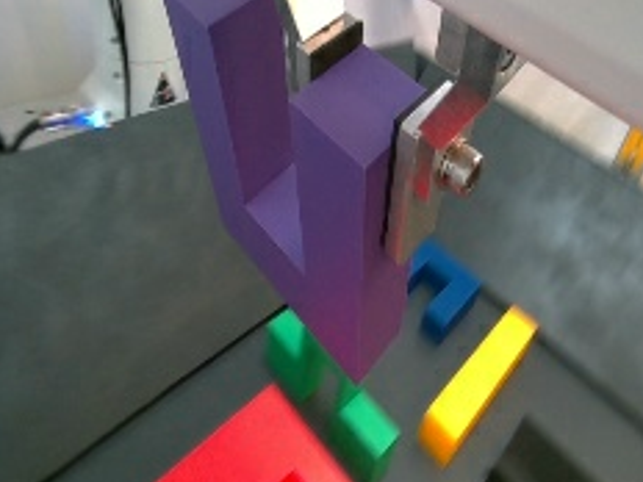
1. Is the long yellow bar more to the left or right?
right
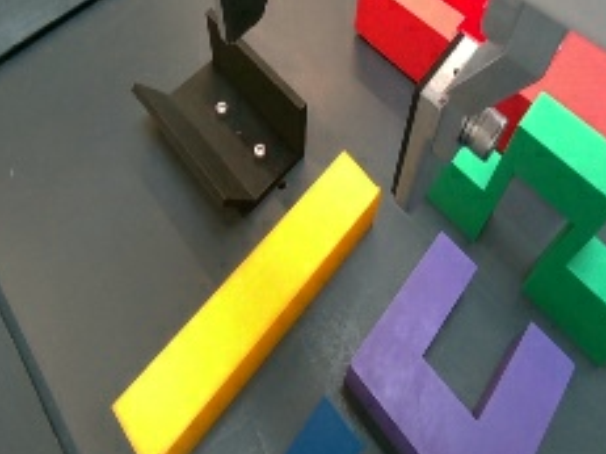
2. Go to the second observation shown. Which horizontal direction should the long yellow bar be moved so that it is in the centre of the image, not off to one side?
right
